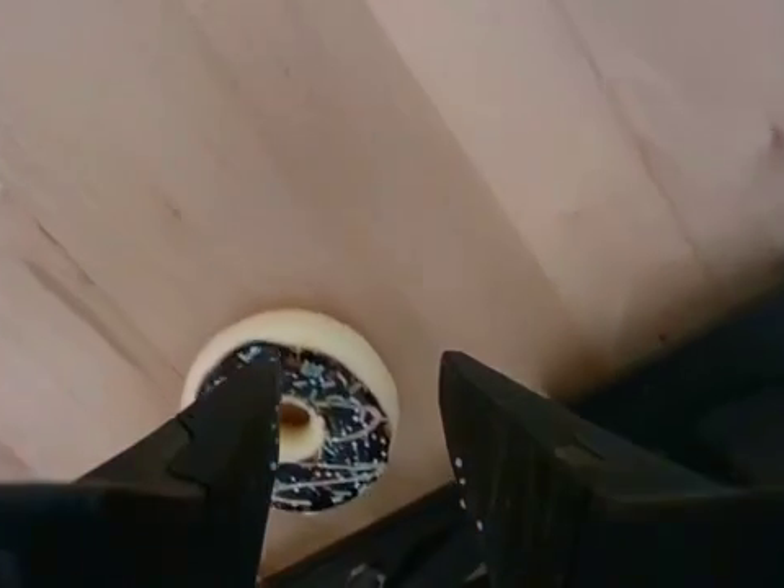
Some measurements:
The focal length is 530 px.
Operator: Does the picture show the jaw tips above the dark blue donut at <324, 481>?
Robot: Yes.
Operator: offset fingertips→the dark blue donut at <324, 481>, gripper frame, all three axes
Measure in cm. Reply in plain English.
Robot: 0.7 cm left, 7.9 cm down and 6.4 cm forward to reach the dark blue donut at <324, 481>.
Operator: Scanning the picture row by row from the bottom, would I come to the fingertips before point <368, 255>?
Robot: Yes.
